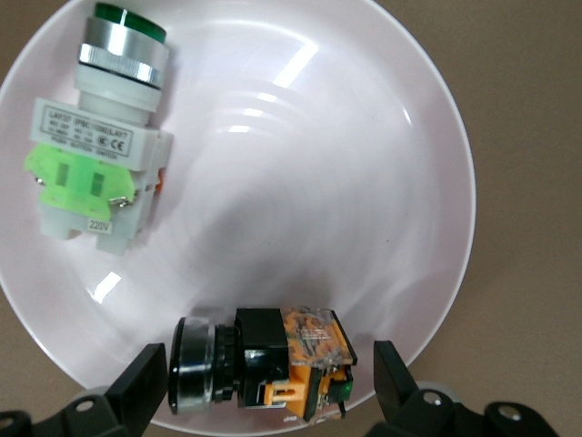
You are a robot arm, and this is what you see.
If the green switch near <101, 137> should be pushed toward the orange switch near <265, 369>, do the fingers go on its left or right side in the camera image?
left
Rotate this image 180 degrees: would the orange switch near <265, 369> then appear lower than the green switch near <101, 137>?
no
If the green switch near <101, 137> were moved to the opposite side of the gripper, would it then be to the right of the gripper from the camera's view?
yes
